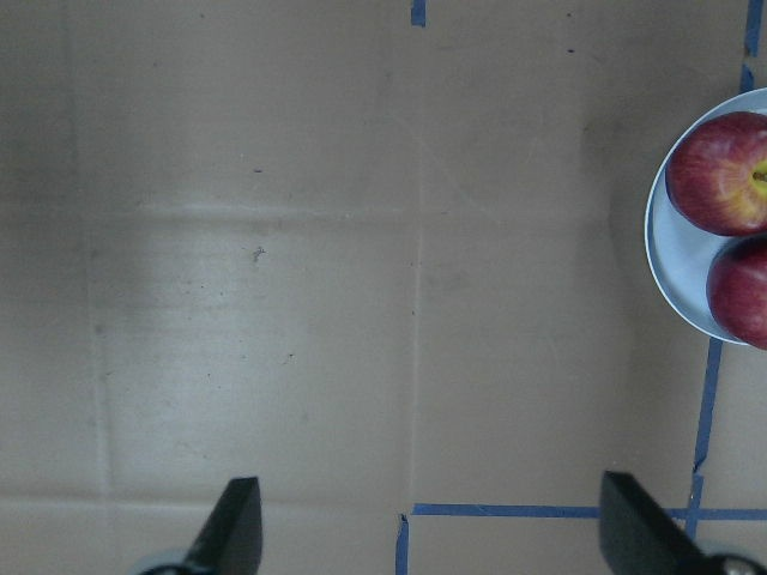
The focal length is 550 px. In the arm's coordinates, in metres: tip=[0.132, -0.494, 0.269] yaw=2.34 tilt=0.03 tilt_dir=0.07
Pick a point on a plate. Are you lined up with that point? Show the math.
Plate: pixel (683, 250)
Spot straight below the gripper: (409, 323)
Gap right in the picture ≈ 0.203 m
Gap up in the picture ≈ 0.054 m
Picture right, in the arm's axes = (cos(yaw), sin(yaw)) = (cos(2.34), sin(2.34)) = (-0.696, 0.718)
Picture up, in the arm's axes = (-sin(yaw), cos(yaw)) = (-0.718, -0.696)
Move = gap right · picture right + gap up · picture up = 0.203 · (-0.696, 0.718) + 0.054 · (-0.718, -0.696) = (-0.180, 0.108) m
Target = tip + move = (0.132, -0.494) + (-0.180, 0.108) = (-0.048, -0.386) m
Distance to move = √((-0.180)² + 0.108²) = 0.210 m
Lined up (within 0.02 m)? 0.210 ≥ 0.02, so no
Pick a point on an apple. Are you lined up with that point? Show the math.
Apple: pixel (717, 167)
Spot straight below the gripper: (409, 323)
Gap right in the picture ≈ 0.188 m
Gap up in the picture ≈ 0.109 m
Picture right, in the arm's axes = (cos(yaw), sin(yaw)) = (cos(2.34), sin(2.34)) = (-0.696, 0.718)
Picture up, in the arm's axes = (-sin(yaw), cos(yaw)) = (-0.718, -0.696)
Move = gap right · picture right + gap up · picture up = 0.188 · (-0.696, 0.718) + 0.109 · (-0.718, -0.696) = (-0.209, 0.059) m
Target = tip + move = (0.132, -0.494) + (-0.209, 0.059) = (-0.077, -0.435) m
Distance to move = √((-0.209)² + 0.059²) = 0.217 m
Lined up (within 0.02 m)? 0.217 ≥ 0.02, so no
